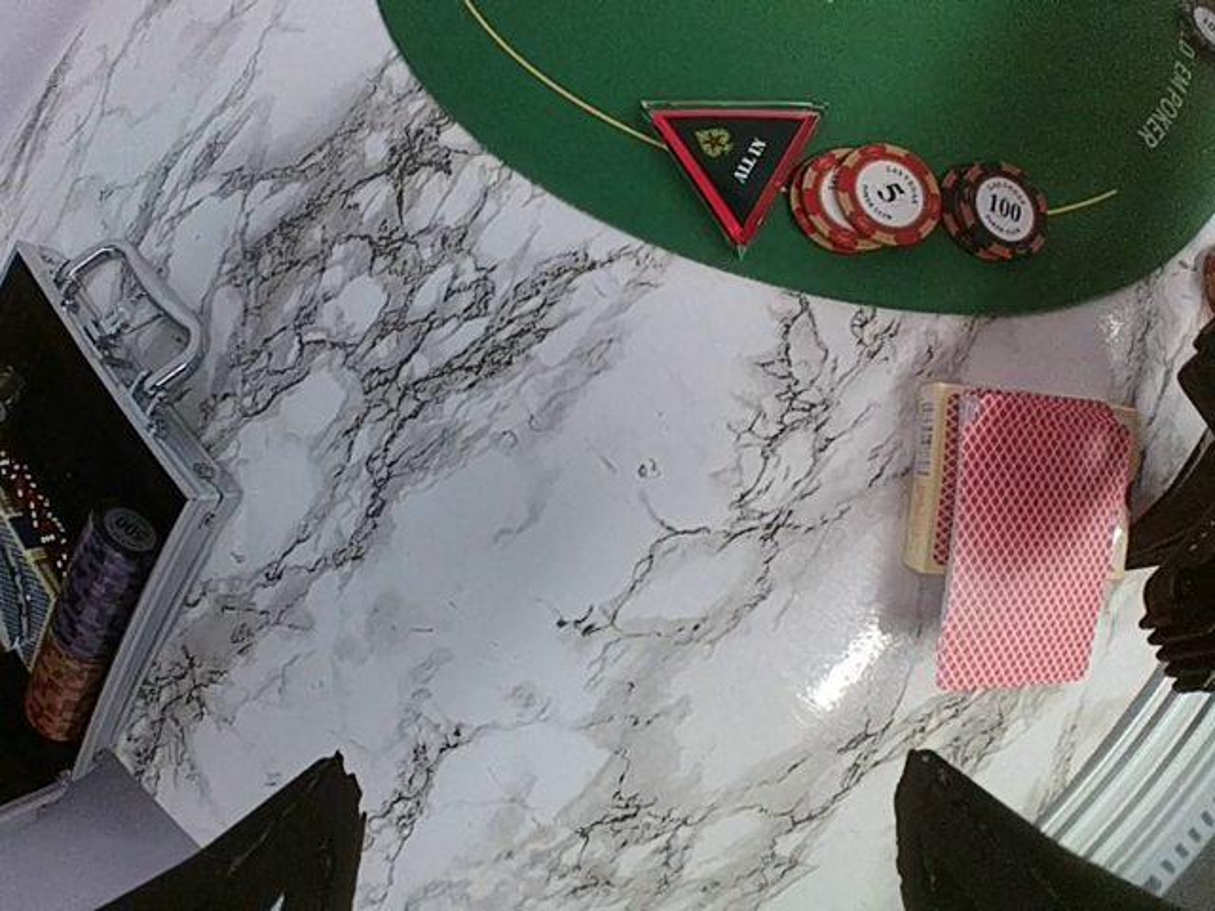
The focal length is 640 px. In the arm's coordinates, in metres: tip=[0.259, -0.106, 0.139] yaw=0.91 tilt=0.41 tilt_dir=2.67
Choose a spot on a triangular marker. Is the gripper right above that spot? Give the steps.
Triangular marker: at (741, 152)
Spot straight below the gripper: (656, 605)
Error right in the image ≈ 0.035 m
Error up in the image ≈ 0.163 m
Image right, in the arm's axes = (cos(yaw), sin(yaw)) = (cos(0.91), sin(0.91)) = (0.614, 0.790)
Image up, in the arm's axes = (-sin(yaw), cos(yaw)) = (-0.790, 0.614)
Move = error right × image right + error up × image up = 0.035 × (0.614, 0.790) + 0.163 × (-0.790, 0.614) = (-0.107, 0.128) m
New position = tip + move = (0.259, -0.106) + (-0.107, 0.128) = (0.152, 0.022) m
Distance to move = √((-0.107)² + 0.128²) = 0.167 m
Lined up (within 0.02 m)? 0.167 ≥ 0.02, so no
